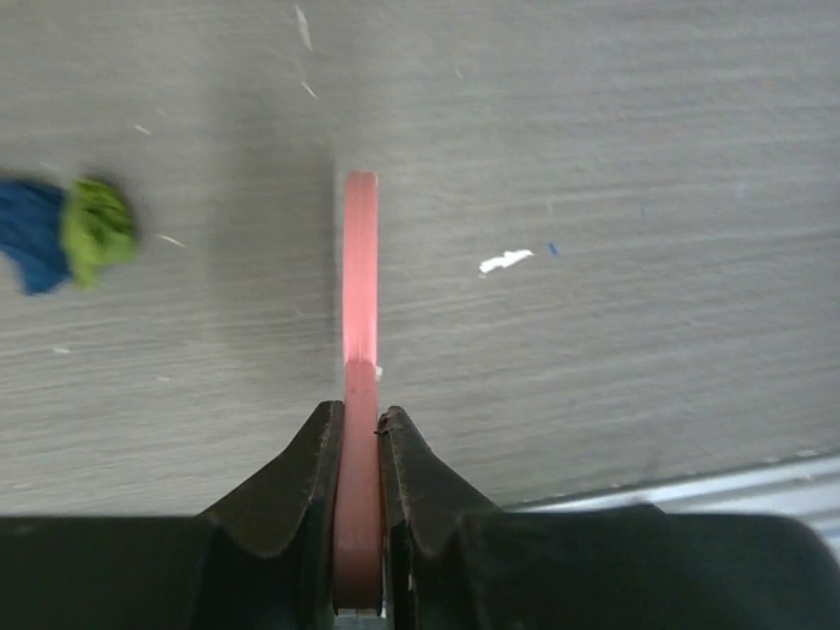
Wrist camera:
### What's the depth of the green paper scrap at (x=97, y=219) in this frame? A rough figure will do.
It's 271mm away.

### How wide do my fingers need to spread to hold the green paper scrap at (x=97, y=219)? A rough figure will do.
My estimate is 32mm.

